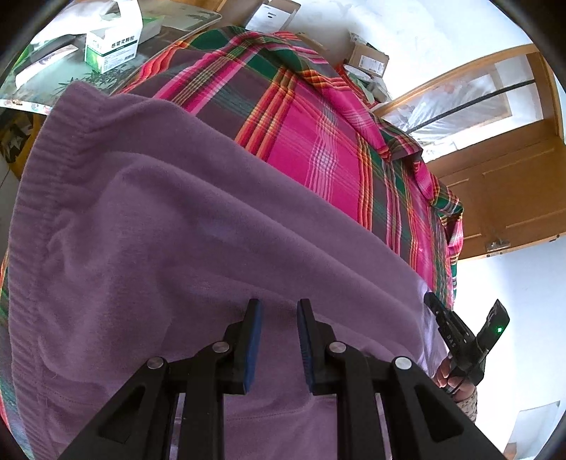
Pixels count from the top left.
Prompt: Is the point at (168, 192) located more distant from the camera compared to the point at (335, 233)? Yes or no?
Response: no

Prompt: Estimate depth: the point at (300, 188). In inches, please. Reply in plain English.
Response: The point at (300, 188) appears at a camera distance of 6.4 in.

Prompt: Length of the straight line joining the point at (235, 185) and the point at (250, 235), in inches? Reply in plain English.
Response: Going straight from the point at (235, 185) to the point at (250, 235) covers 1.4 in.

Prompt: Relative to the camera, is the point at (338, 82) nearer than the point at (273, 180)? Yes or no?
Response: no

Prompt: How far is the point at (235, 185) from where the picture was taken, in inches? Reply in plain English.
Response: The camera is separated from the point at (235, 185) by 5.3 in.

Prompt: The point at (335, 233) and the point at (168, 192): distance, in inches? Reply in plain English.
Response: Between the point at (335, 233) and the point at (168, 192), the distance is 5.2 in.

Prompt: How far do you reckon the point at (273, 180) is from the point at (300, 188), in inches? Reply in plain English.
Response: From the point at (273, 180) to the point at (300, 188) it is 1.0 in.

